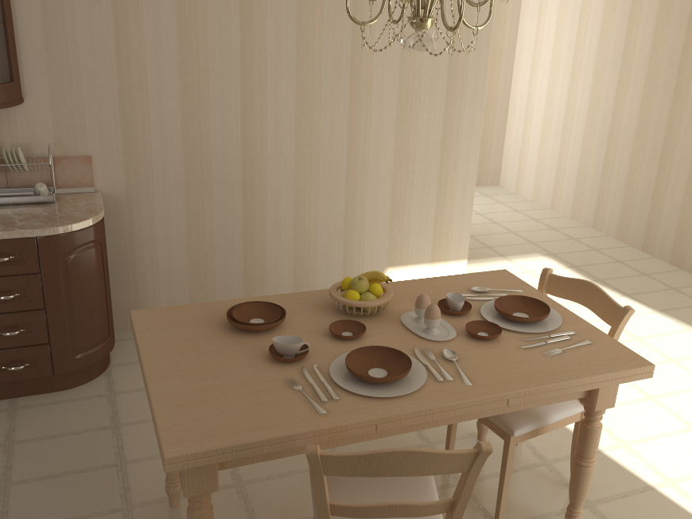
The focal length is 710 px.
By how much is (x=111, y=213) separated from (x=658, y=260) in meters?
4.15

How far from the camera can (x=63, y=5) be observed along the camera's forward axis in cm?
340

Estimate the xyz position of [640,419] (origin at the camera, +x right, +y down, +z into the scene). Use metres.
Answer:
(1.44, 0.78, 3.38)

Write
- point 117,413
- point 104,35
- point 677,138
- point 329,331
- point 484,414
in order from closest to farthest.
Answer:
point 484,414, point 329,331, point 117,413, point 104,35, point 677,138

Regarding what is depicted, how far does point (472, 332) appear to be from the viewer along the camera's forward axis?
245 centimetres

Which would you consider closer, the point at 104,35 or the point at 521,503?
the point at 521,503

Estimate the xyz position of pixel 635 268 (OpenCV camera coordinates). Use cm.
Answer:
(223, 7, 538)

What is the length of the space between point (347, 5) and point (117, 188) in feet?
7.20

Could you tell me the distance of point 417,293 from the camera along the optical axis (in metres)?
2.77

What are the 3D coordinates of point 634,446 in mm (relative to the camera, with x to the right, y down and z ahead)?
(1318, 853, 3172)

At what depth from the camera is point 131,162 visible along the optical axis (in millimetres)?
3755

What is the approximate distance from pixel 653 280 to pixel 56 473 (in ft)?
13.8

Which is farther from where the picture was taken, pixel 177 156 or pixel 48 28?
pixel 177 156

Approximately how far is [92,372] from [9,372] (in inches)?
15.1

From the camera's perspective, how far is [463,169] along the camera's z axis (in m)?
4.50

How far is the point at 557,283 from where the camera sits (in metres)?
2.88

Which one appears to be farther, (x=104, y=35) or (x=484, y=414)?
(x=104, y=35)

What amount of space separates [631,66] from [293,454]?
4.93 meters

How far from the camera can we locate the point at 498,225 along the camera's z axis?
6.28 meters

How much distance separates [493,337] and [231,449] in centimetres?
101

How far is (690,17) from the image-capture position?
513 centimetres

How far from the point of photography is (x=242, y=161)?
396 centimetres

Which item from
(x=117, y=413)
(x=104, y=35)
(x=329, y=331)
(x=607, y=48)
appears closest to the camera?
(x=329, y=331)
